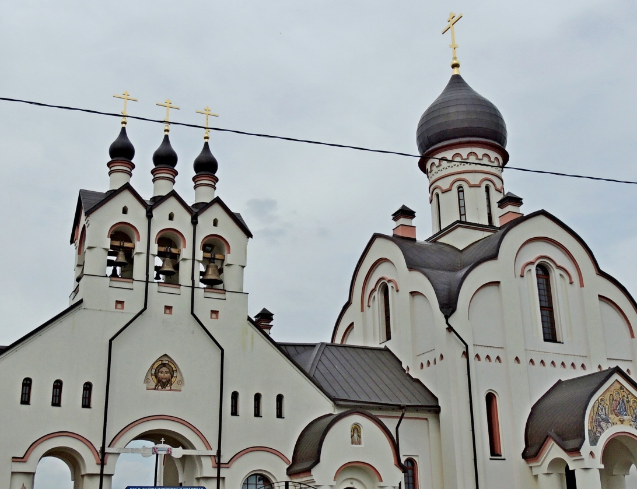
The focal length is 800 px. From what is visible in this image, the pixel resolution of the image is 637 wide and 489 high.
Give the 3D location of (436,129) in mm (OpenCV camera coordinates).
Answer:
(3873, -3763, 26500)

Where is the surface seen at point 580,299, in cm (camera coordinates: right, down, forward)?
(728, 153, 2232)

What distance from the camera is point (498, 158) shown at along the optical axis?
1045 inches

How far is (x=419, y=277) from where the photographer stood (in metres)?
21.5

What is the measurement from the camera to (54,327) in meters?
16.5

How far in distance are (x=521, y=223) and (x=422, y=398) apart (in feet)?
18.6

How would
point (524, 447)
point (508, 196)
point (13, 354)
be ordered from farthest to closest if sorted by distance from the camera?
point (508, 196)
point (524, 447)
point (13, 354)

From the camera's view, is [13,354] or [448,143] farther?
[448,143]

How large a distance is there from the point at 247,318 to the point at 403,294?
209 inches

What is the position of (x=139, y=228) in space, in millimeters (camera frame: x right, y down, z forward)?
(-4041, -352, 18085)

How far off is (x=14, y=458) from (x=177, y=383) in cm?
357

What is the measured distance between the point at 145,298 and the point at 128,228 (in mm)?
1706

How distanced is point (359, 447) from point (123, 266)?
6654 millimetres

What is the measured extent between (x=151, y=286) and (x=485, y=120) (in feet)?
43.6

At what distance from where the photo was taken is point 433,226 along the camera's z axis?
26.6 meters

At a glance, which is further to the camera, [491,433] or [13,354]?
[491,433]

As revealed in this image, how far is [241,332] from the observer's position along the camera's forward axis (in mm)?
18290

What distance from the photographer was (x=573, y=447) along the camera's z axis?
1807cm

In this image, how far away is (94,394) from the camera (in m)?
16.4

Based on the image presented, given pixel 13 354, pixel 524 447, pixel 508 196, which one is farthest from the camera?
pixel 508 196

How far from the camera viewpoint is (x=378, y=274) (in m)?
23.6

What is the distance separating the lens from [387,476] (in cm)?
1732

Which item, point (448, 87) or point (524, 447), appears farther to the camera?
point (448, 87)
